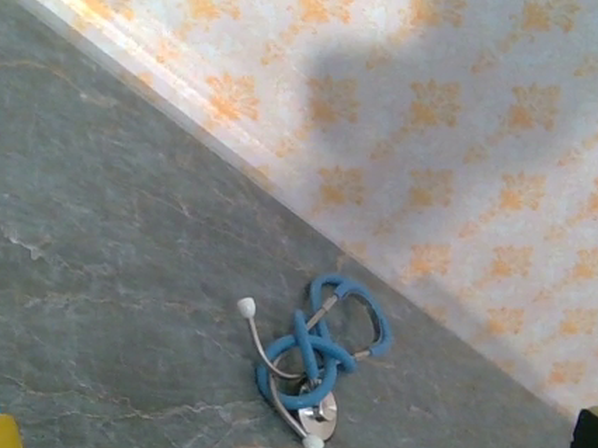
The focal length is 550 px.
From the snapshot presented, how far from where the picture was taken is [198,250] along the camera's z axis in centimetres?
40.9

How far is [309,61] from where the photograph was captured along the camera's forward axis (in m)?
0.501

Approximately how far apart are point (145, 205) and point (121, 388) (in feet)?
0.480

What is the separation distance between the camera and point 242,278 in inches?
16.73

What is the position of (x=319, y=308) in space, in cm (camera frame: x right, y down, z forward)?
(1.7, 6.9, 45.2)

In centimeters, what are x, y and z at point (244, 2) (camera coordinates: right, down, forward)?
(-4.6, -18.9, 47.3)

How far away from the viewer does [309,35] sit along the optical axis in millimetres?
488

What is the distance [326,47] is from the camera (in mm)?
493

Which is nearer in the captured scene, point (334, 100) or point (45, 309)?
point (45, 309)

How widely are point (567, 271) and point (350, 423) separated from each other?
36.7cm

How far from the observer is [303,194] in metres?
0.576

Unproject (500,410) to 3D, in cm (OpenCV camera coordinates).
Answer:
(22.4, 20.7, 60.9)

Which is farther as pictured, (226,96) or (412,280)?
(412,280)

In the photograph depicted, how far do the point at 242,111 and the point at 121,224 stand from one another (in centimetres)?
20.6

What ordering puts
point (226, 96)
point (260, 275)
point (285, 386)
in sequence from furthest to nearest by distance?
point (226, 96) → point (260, 275) → point (285, 386)

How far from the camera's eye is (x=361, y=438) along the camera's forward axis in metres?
0.408

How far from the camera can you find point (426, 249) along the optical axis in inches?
24.47

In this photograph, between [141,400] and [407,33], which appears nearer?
[141,400]

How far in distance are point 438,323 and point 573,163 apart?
0.223m

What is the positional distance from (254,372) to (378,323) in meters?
0.151

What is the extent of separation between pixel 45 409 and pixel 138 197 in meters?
0.177

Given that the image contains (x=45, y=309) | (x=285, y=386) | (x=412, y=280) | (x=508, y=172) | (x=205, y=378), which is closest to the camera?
(x=45, y=309)

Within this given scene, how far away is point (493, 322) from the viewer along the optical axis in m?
0.686
